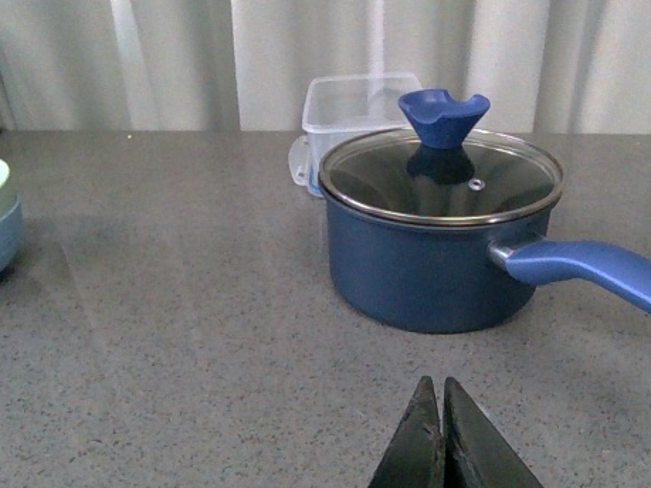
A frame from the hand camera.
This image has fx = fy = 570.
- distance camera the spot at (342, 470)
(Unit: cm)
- 28.5 cm
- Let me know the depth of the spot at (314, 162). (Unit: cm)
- 58.3 cm
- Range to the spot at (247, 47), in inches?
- 28.6 in
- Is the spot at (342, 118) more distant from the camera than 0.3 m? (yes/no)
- yes
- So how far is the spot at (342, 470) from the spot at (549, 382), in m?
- 0.139 m
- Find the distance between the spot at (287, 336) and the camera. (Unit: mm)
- 384 mm
